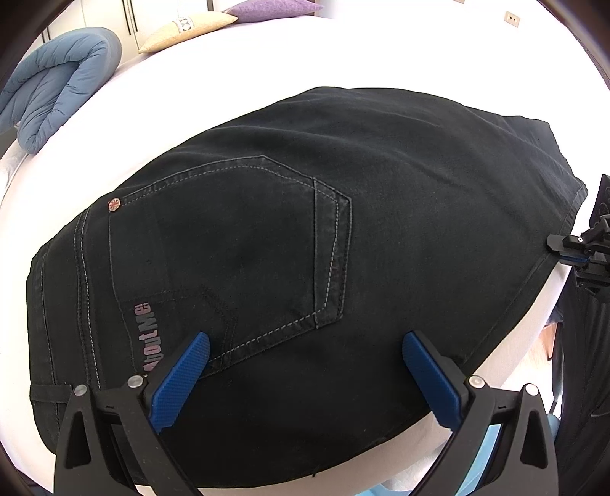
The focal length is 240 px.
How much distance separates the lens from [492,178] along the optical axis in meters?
0.178

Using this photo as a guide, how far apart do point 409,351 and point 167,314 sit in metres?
0.165

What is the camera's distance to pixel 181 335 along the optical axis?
5.56 inches

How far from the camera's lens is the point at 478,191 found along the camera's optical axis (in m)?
0.173

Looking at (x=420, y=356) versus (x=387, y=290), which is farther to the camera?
(x=387, y=290)

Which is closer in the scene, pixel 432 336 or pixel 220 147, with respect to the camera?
pixel 432 336

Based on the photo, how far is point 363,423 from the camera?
4.66 inches

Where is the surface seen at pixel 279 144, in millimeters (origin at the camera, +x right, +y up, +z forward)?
(-20, 105, 186)

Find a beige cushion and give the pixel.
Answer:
[187, 30]

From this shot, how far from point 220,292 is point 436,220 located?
174 mm

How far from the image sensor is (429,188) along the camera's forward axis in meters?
0.171

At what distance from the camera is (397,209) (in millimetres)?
165

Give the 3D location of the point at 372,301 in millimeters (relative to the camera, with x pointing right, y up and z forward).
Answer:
(47, -26, 145)

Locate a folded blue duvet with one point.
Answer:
[61, 84]

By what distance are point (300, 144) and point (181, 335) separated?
0.181m

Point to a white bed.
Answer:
(266,72)

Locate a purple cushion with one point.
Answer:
(275, 9)

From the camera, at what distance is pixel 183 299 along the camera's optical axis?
0.489 feet

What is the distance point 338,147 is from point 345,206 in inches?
2.39

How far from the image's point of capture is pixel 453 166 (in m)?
0.181
